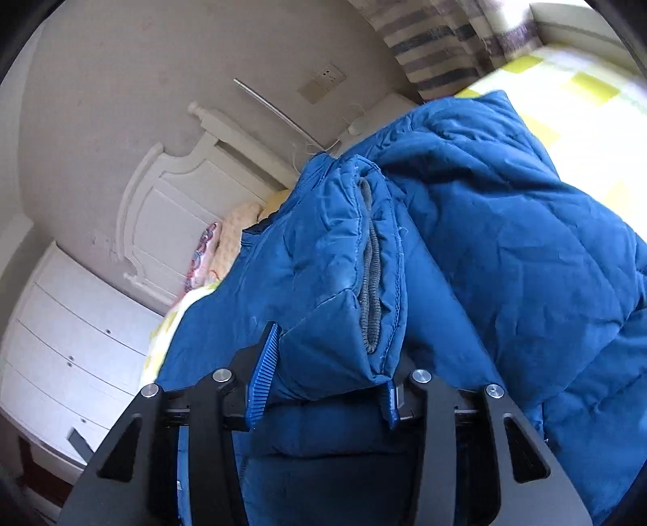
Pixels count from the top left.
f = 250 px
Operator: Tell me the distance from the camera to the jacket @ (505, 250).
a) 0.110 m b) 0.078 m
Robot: b) 0.078 m
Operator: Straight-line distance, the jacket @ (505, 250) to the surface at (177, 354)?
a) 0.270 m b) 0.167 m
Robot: a) 0.270 m
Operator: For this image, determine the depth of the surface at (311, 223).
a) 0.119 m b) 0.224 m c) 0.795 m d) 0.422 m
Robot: a) 0.119 m
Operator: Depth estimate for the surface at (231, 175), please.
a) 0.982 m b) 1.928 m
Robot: a) 0.982 m
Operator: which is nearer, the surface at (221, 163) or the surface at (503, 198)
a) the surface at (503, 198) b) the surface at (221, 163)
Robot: a) the surface at (503, 198)
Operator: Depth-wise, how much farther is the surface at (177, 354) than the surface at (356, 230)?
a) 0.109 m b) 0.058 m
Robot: a) 0.109 m
